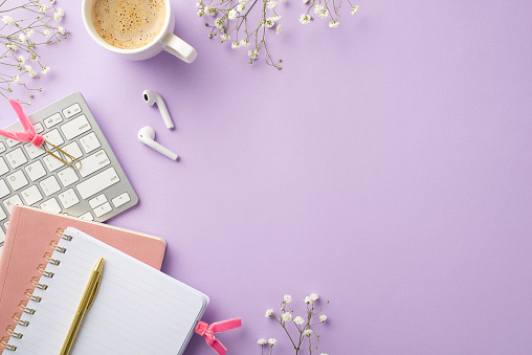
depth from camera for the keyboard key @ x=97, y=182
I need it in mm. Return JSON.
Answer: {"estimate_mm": 600}
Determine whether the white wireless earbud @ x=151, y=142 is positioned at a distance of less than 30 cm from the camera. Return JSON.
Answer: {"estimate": false}
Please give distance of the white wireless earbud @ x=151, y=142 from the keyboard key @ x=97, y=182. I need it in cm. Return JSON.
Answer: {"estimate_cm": 5.9}
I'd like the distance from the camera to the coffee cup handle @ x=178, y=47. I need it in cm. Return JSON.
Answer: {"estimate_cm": 55.7}
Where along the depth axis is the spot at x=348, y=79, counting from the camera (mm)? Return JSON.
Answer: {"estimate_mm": 611}
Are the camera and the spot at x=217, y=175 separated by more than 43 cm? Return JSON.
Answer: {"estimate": true}
